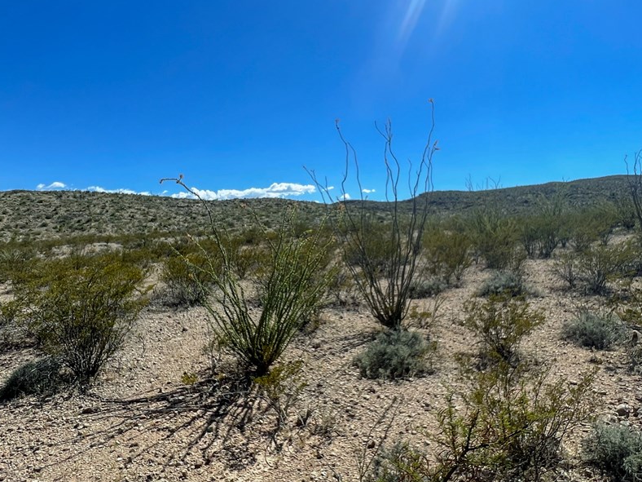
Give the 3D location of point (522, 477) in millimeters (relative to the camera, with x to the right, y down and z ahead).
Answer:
(1373, 1604, 2910)

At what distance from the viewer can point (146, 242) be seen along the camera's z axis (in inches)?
619

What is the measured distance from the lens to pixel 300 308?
4.97 m

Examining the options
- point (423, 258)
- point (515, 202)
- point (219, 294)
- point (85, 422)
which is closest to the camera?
point (85, 422)

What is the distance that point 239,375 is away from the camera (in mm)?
4723

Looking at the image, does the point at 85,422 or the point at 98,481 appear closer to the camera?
the point at 98,481

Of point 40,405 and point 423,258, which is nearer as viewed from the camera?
point 40,405

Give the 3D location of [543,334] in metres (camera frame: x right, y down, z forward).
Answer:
(3.06, 1.28, 5.75)

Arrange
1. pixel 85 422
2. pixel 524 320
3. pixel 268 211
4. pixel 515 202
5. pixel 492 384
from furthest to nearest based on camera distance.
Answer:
1. pixel 515 202
2. pixel 268 211
3. pixel 524 320
4. pixel 85 422
5. pixel 492 384

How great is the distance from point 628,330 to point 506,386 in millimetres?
3448

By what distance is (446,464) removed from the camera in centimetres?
250

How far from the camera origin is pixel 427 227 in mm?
14899

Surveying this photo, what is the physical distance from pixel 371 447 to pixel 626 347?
12.0 ft

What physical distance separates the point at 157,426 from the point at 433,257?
25.0 feet

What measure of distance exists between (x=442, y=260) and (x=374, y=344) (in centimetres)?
497

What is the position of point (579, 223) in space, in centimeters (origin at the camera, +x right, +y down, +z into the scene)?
(816, -56, 1297)

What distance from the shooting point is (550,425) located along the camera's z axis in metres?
3.28

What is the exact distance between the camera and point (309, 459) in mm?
3330

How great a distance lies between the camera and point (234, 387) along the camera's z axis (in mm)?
4479

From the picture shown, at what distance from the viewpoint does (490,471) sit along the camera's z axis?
9.83 ft

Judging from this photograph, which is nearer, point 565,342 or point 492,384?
point 492,384

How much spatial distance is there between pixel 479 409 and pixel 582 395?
1897 millimetres

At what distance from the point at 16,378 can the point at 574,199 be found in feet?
113
